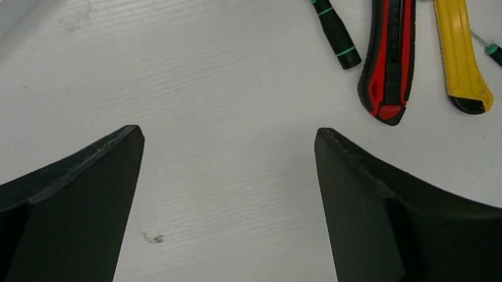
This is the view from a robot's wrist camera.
Ignoring left-right and up-down, how far ahead of the fingers along the gripper's axis is the green-black screwdriver near (336, 31)?
a: 3.0 cm
b: 5.1 cm
c: 14.1 cm
d: 8.4 cm
c
hmm, the red-black utility knife near (388, 71)... left of my hand or right?
a: left
b: right
b
How far apart sideways are the gripper tips and the green-black screwdriver near (336, 31), and in what direction?
a: right by 7.7 cm
b: left by 7.7 cm
a
The red-black utility knife near (388, 71) is how far from the camera?
a: 43.5 cm
b: 29.5 cm
b
